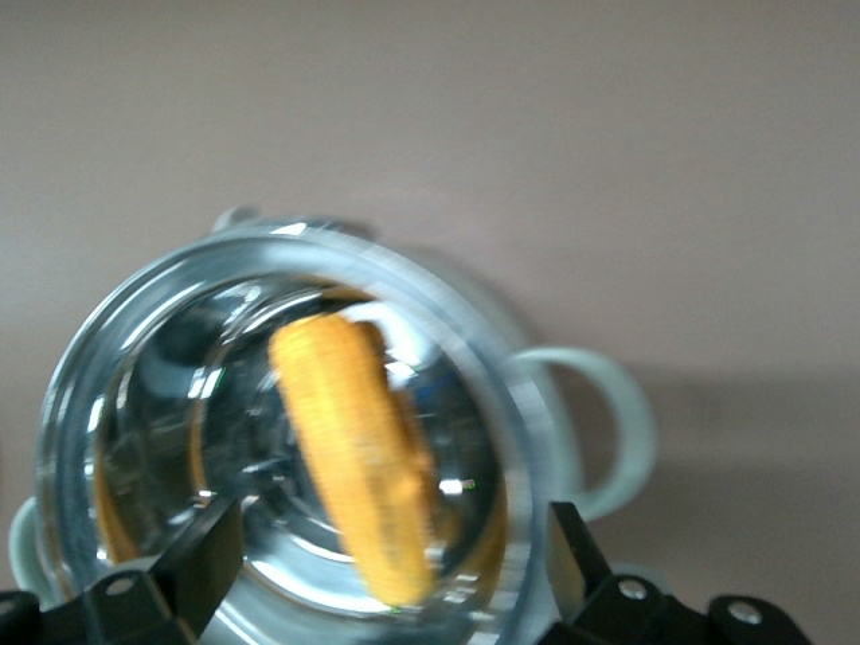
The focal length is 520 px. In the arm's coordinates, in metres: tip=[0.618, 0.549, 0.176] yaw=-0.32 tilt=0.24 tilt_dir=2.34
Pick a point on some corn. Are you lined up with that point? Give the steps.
Corn: pixel (356, 450)
Going straight down, the gripper lands at: (462, 428)
Gap right in the picture: about -0.041 m
Gap up in the picture: about 0.001 m
Picture right, in the arm's axes = (cos(yaw), sin(yaw)) = (cos(-0.32), sin(-0.32)) = (0.949, -0.315)
Picture up, in the arm's axes = (-sin(yaw), cos(yaw)) = (0.315, 0.949)
Move = gap right * picture right + gap up * picture up = -0.041 * (0.949, -0.315) + 0.001 * (0.315, 0.949) = (-0.039, 0.014) m
New position = tip + move = (0.618, 0.549) + (-0.039, 0.014) = (0.579, 0.563) m
Distance to move = sqrt((-0.039)^2 + 0.014^2) = 0.041 m
Lined up (within 0.02 m)? 0.041 >= 0.02, so no
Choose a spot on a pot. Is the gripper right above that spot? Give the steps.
Pot: pixel (523, 415)
Going straight down, the gripper lands at: (462, 428)
Gap right in the picture: about 0.037 m
Gap up in the picture: about 0.025 m
Picture right, in the arm's axes = (cos(yaw), sin(yaw)) = (cos(-0.32), sin(-0.32)) = (0.949, -0.315)
Picture up, in the arm's axes = (-sin(yaw), cos(yaw)) = (0.315, 0.949)
Move = gap right * picture right + gap up * picture up = 0.037 * (0.949, -0.315) + 0.025 * (0.315, 0.949) = (0.043, 0.012) m
New position = tip + move = (0.618, 0.549) + (0.043, 0.012) = (0.661, 0.561) m
Distance to move = sqrt(0.043^2 + 0.012^2) = 0.045 m
Lined up (within 0.02 m)? 0.045 >= 0.02, so no
